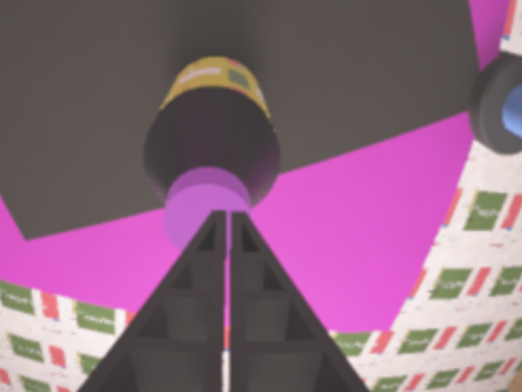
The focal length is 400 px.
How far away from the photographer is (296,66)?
0.28 m

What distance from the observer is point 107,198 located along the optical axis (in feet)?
1.04

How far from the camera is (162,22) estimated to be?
253mm

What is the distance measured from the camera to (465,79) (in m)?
0.29

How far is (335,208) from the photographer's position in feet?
1.11

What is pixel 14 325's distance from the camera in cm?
159.8

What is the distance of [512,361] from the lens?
2.13 metres

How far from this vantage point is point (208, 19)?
0.26 metres
